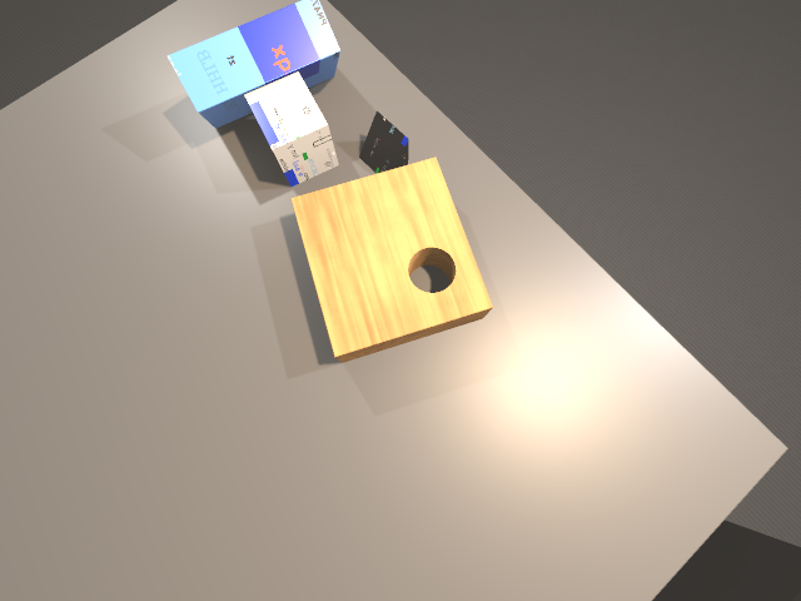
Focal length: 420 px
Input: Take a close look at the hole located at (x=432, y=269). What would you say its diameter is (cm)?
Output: Around 4.0 cm
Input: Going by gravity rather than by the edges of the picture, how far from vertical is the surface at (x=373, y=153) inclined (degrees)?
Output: Around 33°
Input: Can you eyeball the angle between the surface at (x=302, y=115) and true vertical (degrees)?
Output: Around 90°
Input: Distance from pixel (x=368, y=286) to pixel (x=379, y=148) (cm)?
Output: Around 14.9 cm
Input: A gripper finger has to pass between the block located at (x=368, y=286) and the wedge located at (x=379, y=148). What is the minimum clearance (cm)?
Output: Around 1.2 cm
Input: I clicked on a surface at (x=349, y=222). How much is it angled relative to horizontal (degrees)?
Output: Around 0°
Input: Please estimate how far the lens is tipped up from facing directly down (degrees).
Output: Around 14°
